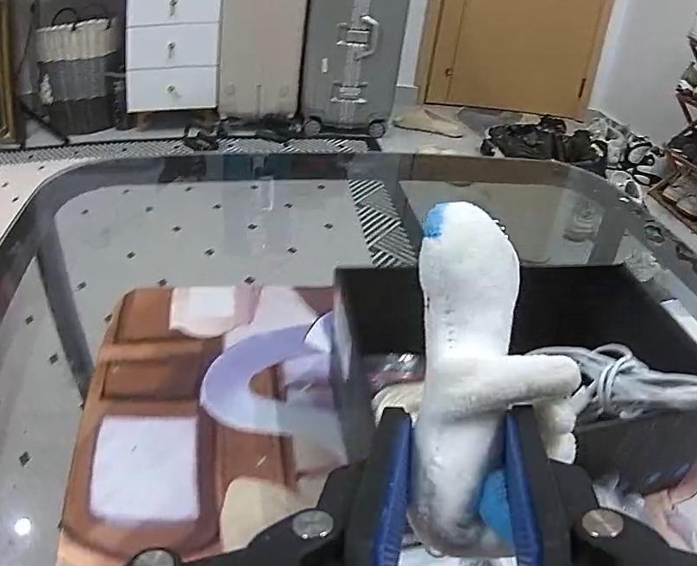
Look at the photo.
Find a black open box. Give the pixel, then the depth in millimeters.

(542, 299), 291 mm

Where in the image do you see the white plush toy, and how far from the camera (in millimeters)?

(468, 351), 120 mm

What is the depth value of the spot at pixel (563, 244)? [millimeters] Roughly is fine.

565 mm.

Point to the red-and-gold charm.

Red-and-gold charm not found.

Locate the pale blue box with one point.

Not visible.

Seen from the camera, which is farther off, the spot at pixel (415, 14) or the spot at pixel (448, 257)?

The spot at pixel (415, 14).

